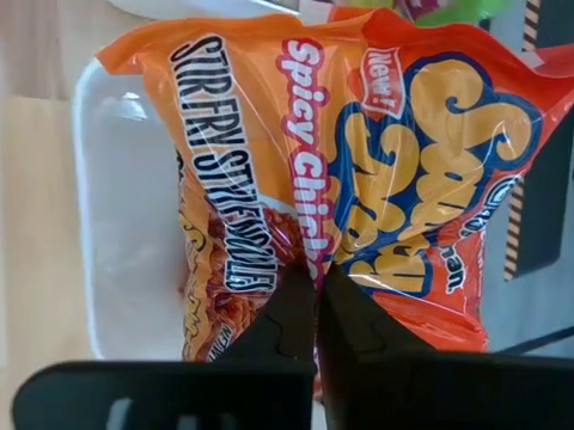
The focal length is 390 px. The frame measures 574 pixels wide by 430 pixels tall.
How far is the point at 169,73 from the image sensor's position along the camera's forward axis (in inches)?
3.63

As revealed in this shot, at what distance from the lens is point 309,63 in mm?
94

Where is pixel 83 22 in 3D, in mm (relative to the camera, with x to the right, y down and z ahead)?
(-110, -104, 201)

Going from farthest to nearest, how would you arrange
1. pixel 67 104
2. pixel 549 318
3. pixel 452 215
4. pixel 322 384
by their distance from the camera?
pixel 549 318 → pixel 67 104 → pixel 452 215 → pixel 322 384

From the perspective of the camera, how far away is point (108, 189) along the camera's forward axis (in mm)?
220

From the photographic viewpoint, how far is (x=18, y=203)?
19.9 cm

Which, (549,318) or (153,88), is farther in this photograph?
(549,318)

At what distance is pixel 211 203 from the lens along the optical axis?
0.340 ft

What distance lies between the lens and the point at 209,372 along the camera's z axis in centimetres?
3.4

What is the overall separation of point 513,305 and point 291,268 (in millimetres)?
2374

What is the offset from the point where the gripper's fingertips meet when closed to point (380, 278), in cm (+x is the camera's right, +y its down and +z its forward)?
(2.2, -0.1, 0.2)

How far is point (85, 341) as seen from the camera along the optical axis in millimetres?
229

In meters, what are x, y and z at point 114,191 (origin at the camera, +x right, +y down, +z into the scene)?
(-0.102, -0.014, 0.221)

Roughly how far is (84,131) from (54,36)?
0.165 feet

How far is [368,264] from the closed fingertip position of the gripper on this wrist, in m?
0.02

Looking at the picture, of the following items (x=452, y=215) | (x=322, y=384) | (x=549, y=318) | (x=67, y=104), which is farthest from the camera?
(x=549, y=318)

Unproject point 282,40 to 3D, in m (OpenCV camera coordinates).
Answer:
(-0.001, -0.042, 0.093)

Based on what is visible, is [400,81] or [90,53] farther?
[90,53]

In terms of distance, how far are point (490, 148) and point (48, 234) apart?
21.7 cm

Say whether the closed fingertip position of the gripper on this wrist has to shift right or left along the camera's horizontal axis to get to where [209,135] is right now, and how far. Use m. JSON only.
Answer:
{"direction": "left", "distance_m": 0.024}

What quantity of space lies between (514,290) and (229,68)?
236.7 cm

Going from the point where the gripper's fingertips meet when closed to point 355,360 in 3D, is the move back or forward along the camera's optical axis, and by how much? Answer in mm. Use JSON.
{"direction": "back", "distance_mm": 47}

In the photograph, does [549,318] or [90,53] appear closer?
[90,53]

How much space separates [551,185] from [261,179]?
2414mm

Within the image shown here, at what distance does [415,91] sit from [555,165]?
239.0 cm

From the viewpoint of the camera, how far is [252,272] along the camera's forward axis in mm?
107

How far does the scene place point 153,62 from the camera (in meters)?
0.09
